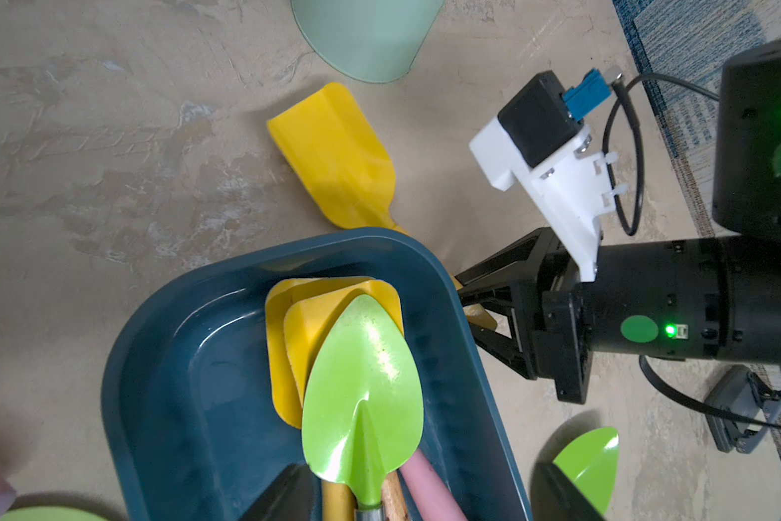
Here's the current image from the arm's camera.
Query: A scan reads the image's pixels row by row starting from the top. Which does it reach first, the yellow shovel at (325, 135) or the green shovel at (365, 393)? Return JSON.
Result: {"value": "the yellow shovel"}
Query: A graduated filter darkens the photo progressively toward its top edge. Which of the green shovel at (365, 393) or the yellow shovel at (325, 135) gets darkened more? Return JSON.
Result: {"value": "the yellow shovel"}
